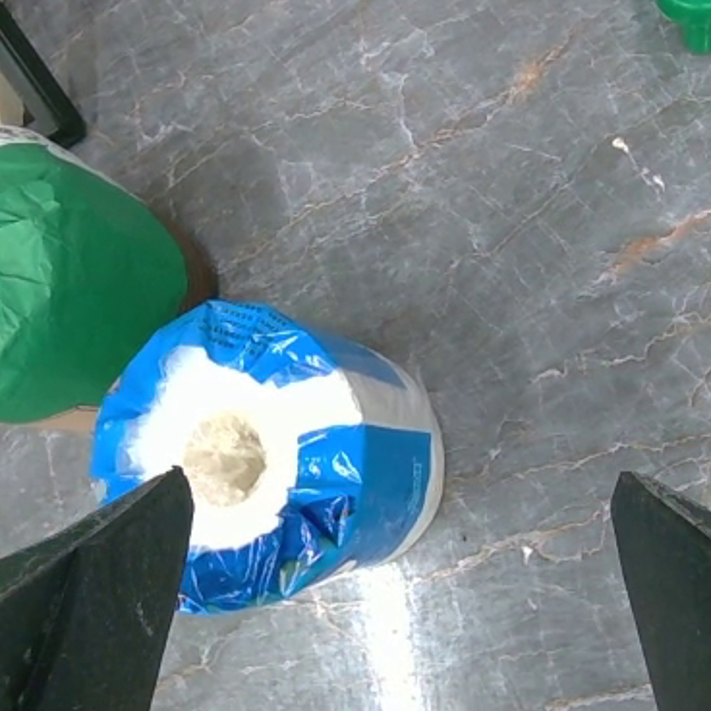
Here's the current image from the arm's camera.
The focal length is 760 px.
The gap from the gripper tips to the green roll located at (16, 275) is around 20.9 centimeters.
